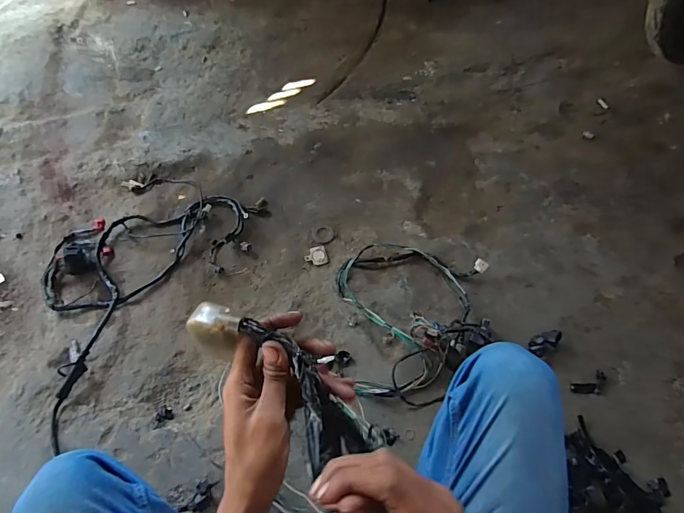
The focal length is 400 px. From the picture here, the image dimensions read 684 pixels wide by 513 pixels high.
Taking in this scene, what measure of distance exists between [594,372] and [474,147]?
0.642m

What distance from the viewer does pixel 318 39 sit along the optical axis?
1.387 metres

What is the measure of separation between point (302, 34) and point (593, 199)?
1066 millimetres

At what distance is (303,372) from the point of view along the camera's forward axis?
1.103 feet

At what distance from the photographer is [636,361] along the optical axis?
835 mm

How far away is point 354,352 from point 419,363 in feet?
0.445

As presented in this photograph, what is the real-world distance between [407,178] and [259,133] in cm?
46.4

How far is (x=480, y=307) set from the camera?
898 millimetres

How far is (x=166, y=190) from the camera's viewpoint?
1097 mm

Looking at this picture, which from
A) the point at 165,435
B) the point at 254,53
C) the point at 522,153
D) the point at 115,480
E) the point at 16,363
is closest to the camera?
the point at 115,480

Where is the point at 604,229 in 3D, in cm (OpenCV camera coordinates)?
(64.4, -6.7, 102.6)

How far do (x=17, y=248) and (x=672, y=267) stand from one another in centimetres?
161.3

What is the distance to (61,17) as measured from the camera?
149.9cm

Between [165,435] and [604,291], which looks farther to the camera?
[604,291]

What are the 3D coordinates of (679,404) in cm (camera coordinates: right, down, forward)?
(64.1, 28.2, 80.4)

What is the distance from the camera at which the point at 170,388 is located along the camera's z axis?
0.833 meters

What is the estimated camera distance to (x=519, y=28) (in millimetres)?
1365

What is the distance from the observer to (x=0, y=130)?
4.009ft

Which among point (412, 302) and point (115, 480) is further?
point (412, 302)

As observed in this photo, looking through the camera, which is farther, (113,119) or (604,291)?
(113,119)

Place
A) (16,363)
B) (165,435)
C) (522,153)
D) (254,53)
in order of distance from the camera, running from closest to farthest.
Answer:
(165,435)
(16,363)
(522,153)
(254,53)

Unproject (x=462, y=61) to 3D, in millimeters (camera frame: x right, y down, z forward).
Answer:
(384, -631, 1313)

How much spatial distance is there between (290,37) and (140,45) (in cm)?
54.9
